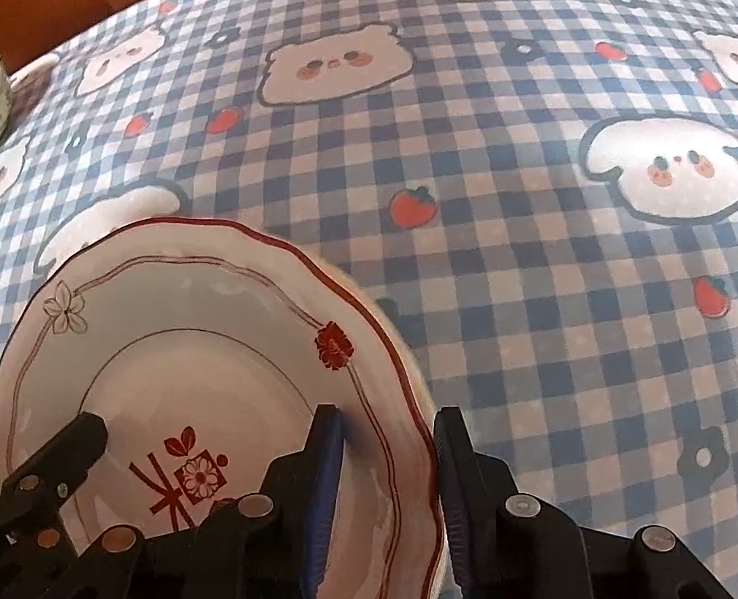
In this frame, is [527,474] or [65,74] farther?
[65,74]

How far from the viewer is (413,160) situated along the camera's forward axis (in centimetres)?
22.4

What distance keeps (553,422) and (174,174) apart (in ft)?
0.80

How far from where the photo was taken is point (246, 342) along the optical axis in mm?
140

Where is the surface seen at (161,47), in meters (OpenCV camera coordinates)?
(-0.184, -0.221, 0.321)

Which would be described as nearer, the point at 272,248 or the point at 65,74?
the point at 272,248

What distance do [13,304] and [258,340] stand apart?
23.0cm

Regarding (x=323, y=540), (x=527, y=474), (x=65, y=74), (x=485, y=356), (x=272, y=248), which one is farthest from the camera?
(x=65, y=74)

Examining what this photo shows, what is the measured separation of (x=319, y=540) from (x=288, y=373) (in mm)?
64

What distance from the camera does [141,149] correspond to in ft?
0.87

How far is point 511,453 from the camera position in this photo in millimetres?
163

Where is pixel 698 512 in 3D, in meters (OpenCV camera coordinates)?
(0.139, 0.090, 0.137)

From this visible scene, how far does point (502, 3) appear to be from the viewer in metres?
0.28

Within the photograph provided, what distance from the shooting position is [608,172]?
205 millimetres

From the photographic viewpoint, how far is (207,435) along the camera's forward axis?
0.14 metres

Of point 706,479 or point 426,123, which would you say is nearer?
point 706,479

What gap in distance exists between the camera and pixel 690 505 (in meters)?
0.14

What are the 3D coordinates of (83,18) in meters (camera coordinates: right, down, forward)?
(-0.336, -0.328, 0.370)

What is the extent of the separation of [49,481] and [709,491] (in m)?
0.25

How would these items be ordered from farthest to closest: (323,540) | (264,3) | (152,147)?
(264,3) > (152,147) > (323,540)

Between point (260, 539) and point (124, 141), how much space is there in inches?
11.82

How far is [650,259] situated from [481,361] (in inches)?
3.89

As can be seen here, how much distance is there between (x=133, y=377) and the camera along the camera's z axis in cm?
14.9
